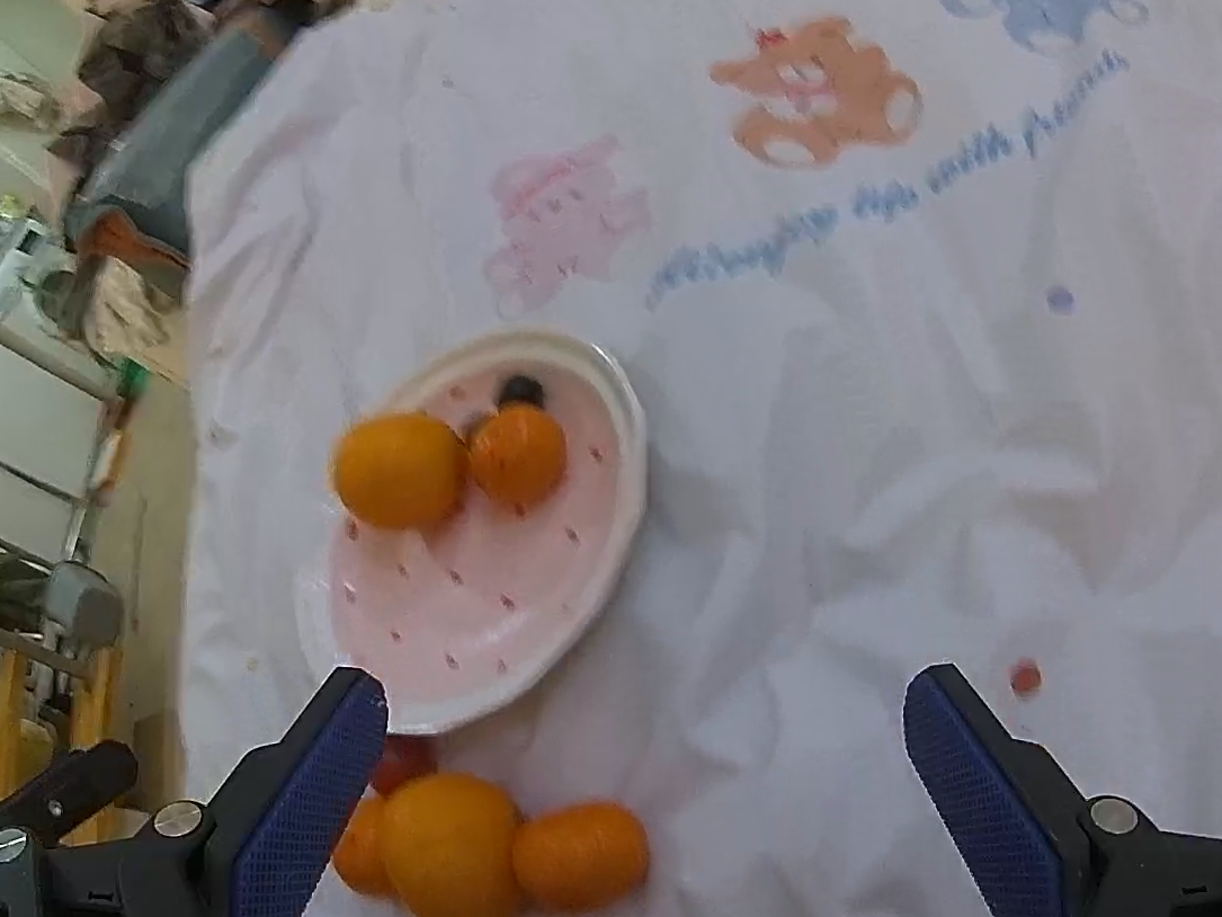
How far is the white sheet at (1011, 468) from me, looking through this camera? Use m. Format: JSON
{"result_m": 0.210}
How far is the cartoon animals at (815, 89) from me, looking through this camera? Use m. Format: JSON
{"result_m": 0.329}
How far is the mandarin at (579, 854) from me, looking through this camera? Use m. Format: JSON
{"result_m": 0.196}
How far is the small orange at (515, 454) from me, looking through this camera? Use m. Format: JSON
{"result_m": 0.291}
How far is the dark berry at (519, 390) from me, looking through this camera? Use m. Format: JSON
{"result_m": 0.322}
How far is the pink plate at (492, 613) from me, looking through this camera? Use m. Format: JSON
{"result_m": 0.294}
